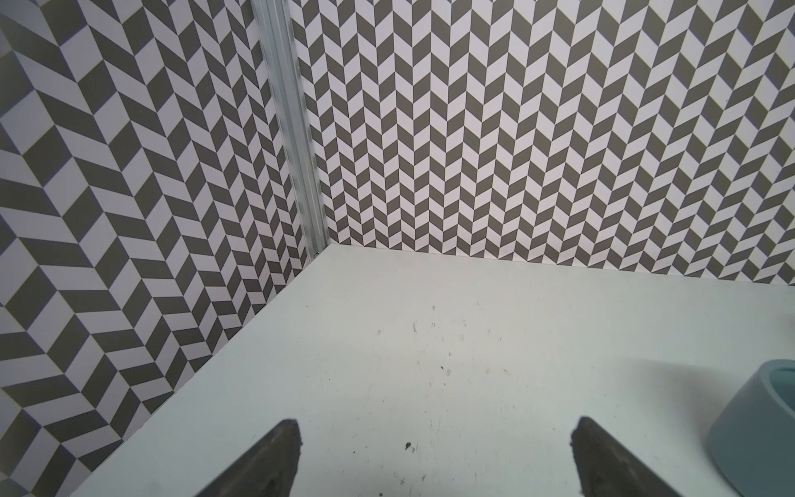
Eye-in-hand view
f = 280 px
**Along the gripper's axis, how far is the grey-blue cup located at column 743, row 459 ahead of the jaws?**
Close to 4.8 centimeters.

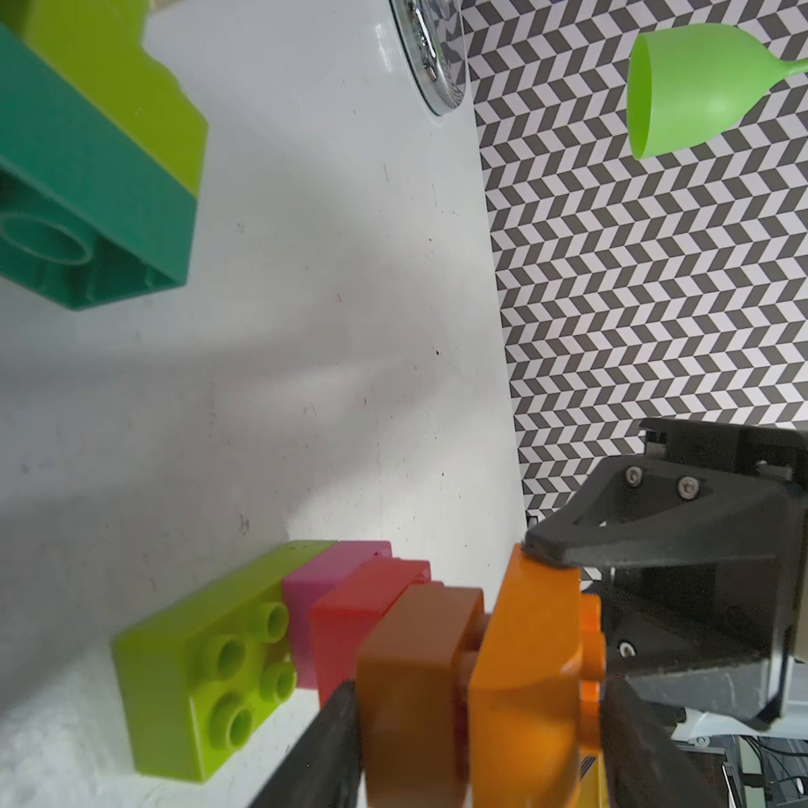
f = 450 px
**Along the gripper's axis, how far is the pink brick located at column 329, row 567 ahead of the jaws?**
Close to 4.0 centimeters.

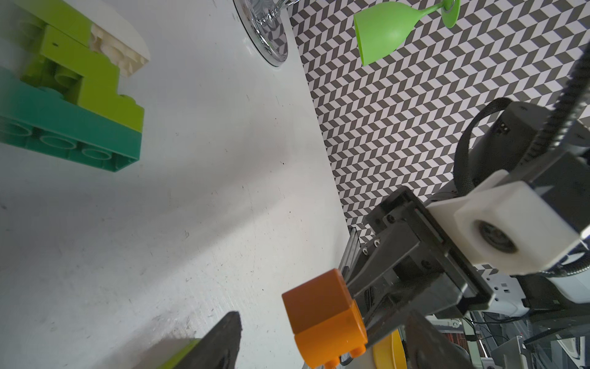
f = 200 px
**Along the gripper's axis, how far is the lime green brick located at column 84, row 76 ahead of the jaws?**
Close to 7.6 centimeters.

